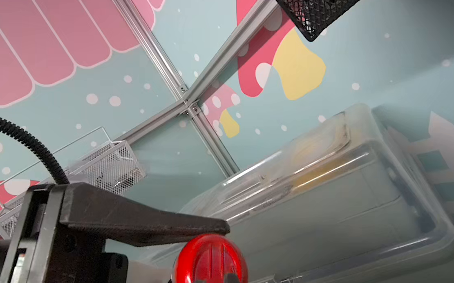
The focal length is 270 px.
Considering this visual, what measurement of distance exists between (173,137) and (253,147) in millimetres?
231

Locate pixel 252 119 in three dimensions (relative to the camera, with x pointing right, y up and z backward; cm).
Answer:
(6.0, 5.0, -67.2)

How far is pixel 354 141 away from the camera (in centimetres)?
29.5

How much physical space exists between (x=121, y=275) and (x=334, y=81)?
431mm

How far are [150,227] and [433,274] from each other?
0.931 ft

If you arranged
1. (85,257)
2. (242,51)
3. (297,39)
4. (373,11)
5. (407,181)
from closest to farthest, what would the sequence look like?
(85,257) < (407,181) < (373,11) < (297,39) < (242,51)

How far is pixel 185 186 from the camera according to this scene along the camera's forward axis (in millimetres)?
758

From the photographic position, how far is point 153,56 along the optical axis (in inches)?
31.49

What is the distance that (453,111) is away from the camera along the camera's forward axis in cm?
37.6

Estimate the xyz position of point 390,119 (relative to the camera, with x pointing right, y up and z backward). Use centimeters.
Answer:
(25.1, 3.2, -44.1)

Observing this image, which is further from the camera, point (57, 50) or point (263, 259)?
point (57, 50)

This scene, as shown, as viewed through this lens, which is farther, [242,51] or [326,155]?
[242,51]

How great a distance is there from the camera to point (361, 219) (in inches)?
11.60

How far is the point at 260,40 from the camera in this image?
0.542 metres

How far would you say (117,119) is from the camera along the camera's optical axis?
28.17 inches

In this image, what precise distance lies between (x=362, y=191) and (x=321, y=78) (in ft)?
0.822

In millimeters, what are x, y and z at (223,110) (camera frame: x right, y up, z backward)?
(-12, 78, -737)

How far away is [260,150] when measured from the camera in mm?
712

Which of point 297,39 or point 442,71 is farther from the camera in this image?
point 297,39

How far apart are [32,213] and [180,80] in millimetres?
696

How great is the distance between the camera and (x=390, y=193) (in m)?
0.281

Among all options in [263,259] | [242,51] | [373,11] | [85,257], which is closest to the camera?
[85,257]

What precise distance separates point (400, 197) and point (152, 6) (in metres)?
0.711
